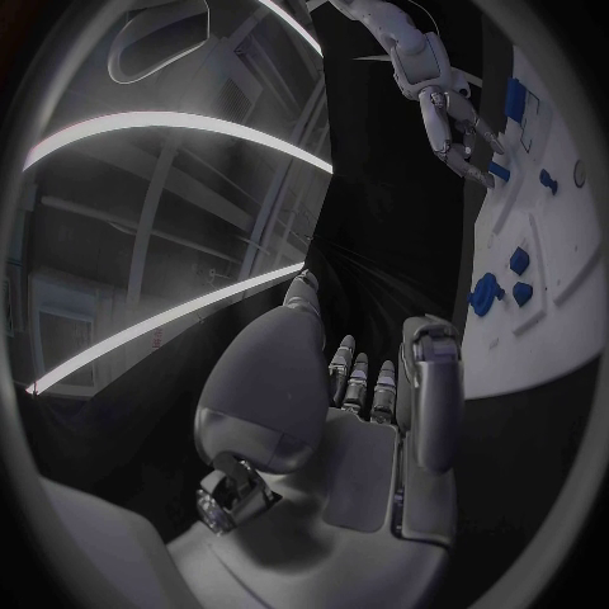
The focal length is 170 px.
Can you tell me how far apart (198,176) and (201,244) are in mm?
696

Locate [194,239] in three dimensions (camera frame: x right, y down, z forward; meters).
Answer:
(-1.437, -0.681, 1.886)

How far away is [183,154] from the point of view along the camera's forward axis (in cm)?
139.1

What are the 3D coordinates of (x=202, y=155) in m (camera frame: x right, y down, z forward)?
(-1.282, -1.472, 1.591)

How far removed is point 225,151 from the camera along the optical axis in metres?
1.812

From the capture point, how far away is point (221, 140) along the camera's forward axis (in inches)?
67.45

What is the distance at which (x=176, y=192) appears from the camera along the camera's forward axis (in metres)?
1.480

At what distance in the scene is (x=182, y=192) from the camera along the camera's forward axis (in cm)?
152.9

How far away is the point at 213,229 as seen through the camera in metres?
2.048

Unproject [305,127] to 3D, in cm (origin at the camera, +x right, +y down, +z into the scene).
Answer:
(-3.6, -232.9, 227.0)

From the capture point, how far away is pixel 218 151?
174.5cm

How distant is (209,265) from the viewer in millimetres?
2207

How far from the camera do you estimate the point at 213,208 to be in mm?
1943
